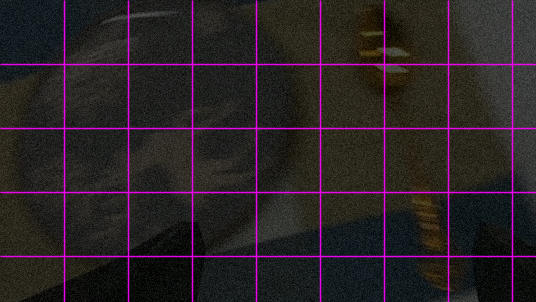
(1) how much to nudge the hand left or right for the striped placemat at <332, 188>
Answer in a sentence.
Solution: Relative to the jaws, the side-to-side position of the striped placemat at <332, 188> is 0.2 cm left.
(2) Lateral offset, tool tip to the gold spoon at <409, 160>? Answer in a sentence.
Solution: Compared with the fingertips, the gold spoon at <409, 160> sits off to the side by 5.0 cm right.
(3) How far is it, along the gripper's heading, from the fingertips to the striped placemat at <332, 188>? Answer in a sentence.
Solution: To be level with the striped placemat at <332, 188>, the gripper must still advance 14.9 cm.
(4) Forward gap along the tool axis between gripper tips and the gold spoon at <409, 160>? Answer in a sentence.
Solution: For the fingertips to be even with the gold spoon at <409, 160>, the arm must advance 16.4 cm.
